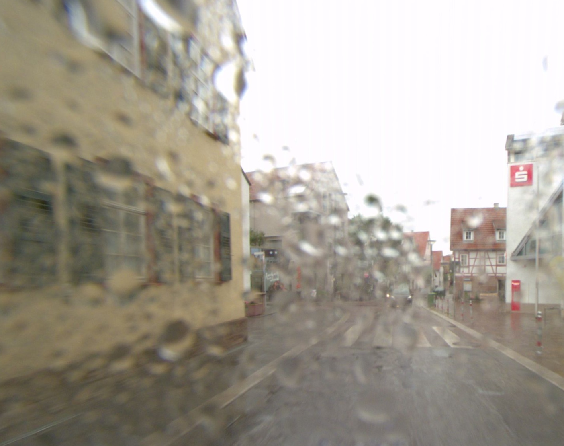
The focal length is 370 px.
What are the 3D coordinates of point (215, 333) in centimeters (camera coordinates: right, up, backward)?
(-133, -233, -794)

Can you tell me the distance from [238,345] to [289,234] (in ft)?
108

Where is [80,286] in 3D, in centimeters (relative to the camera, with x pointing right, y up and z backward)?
(-235, -83, -514)

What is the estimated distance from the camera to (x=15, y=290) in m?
4.44

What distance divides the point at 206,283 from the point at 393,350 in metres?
4.48

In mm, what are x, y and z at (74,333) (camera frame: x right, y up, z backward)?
(-2424, -1396, -5033)

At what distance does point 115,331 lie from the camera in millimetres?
5595

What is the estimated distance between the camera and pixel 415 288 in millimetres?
73840

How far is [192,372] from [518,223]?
1949cm

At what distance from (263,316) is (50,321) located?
1315cm

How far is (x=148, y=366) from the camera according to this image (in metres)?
5.99

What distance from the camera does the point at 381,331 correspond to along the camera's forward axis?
11.5 m

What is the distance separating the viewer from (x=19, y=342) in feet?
14.5

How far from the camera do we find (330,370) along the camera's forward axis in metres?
6.78

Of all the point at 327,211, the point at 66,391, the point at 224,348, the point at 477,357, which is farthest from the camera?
the point at 327,211

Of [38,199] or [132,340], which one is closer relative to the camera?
[38,199]

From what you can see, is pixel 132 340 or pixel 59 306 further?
pixel 132 340

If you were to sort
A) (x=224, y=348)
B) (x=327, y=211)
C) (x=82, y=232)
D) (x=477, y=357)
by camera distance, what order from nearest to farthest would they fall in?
(x=82, y=232) < (x=477, y=357) < (x=224, y=348) < (x=327, y=211)

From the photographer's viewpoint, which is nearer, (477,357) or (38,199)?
(38,199)

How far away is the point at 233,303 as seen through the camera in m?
9.02

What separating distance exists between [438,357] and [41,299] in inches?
263

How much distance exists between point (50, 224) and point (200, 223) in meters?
3.66

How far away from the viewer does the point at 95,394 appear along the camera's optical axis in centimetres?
512
